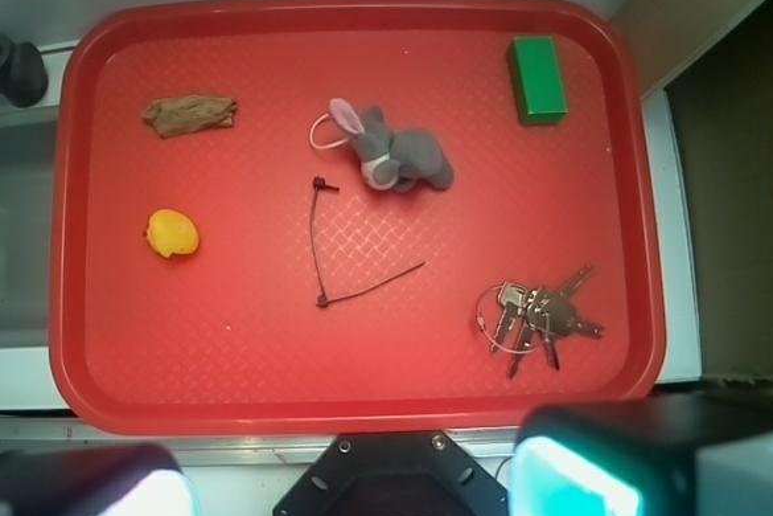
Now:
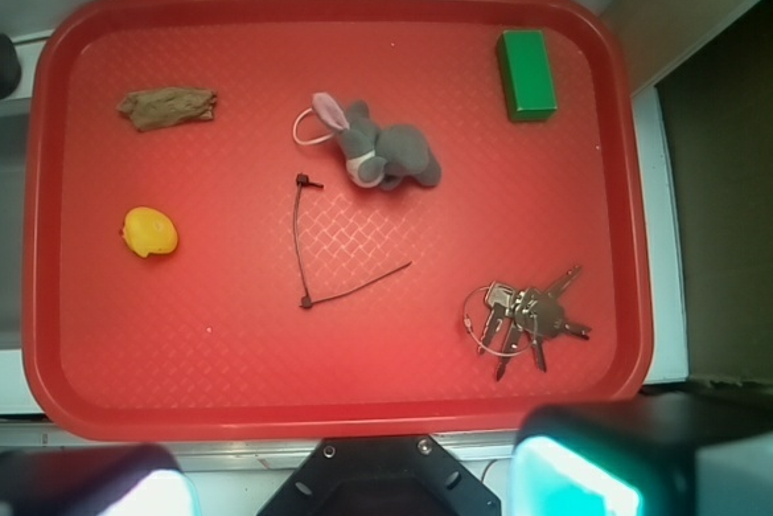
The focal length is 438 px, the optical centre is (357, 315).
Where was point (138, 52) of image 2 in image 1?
[161, 61]
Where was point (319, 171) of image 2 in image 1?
[335, 174]
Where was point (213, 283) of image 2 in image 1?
[232, 283]
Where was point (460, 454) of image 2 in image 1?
[474, 451]
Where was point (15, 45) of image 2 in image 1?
[41, 54]
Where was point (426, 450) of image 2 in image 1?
[440, 446]
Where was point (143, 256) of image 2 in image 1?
[166, 256]
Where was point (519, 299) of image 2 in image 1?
[532, 298]
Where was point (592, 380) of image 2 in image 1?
[605, 378]
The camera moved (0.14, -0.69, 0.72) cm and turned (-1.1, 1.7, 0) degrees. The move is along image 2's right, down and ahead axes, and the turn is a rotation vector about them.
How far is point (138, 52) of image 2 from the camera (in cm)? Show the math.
Same point in image 1: (161, 61)
Lens distortion: too large to triangulate
Depth ~ 29.4 cm
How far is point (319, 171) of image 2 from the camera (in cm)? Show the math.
Same point in image 1: (335, 174)
Lens distortion: small
Corrected for the turn = (335, 174) rotated by (1.1, -1.7, 0) degrees = (322, 164)
Shift in y = 164 - 171 = -7 px, too small to triangulate
Depth ~ 29.7 cm
